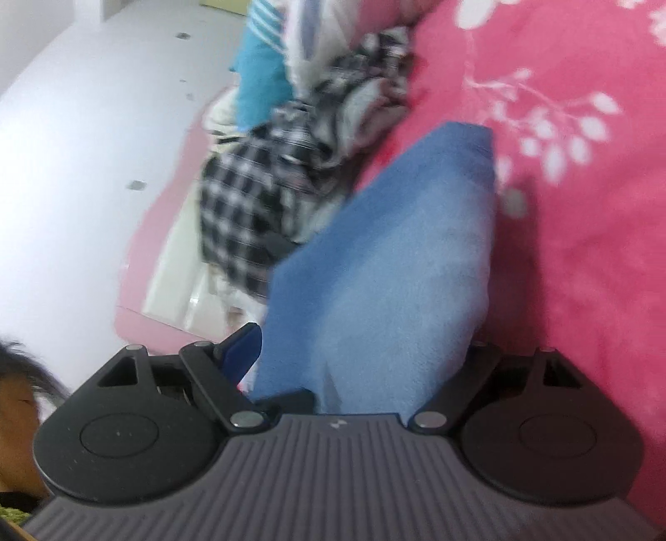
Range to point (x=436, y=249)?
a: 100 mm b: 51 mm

a: 100 mm

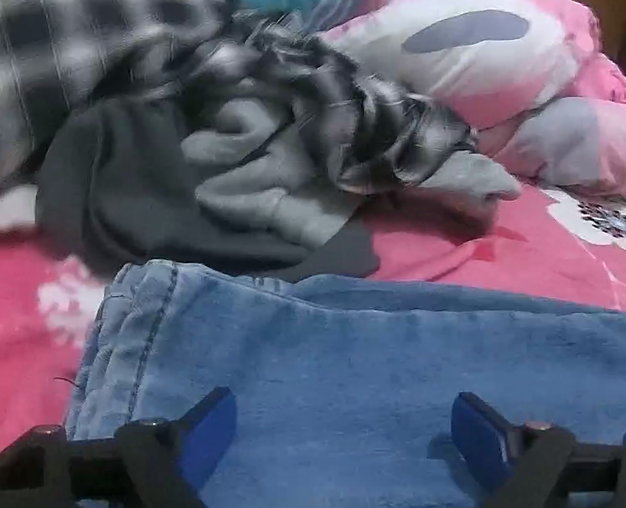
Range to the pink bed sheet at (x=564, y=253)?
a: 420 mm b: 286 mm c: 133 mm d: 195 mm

a: 420 mm

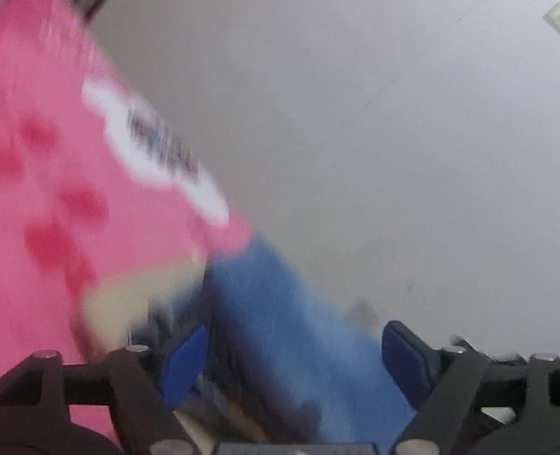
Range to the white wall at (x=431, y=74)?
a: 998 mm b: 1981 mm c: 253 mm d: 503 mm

a: 998 mm

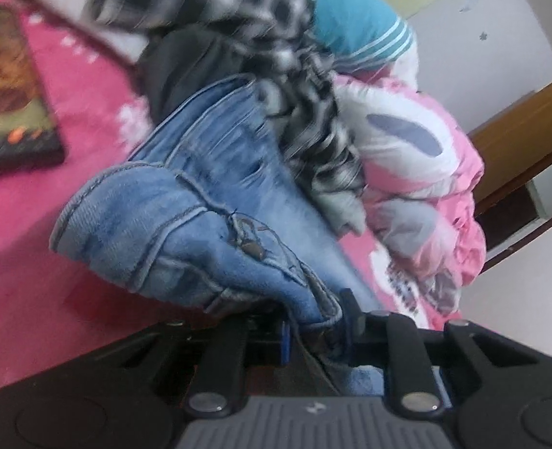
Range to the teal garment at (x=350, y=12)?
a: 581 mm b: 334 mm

a: 581 mm

